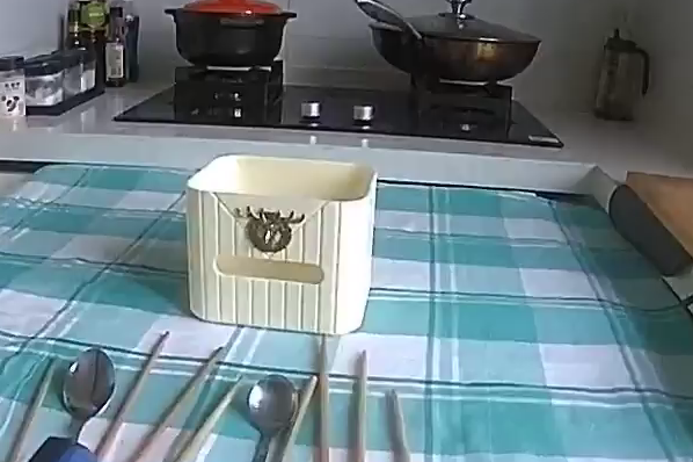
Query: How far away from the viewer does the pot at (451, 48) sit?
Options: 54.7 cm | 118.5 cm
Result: 118.5 cm
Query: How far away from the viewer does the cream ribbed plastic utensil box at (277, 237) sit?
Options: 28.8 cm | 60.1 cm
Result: 60.1 cm
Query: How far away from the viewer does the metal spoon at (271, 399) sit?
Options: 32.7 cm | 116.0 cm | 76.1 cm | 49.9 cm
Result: 49.9 cm
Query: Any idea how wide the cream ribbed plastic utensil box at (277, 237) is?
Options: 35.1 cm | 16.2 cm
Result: 16.2 cm
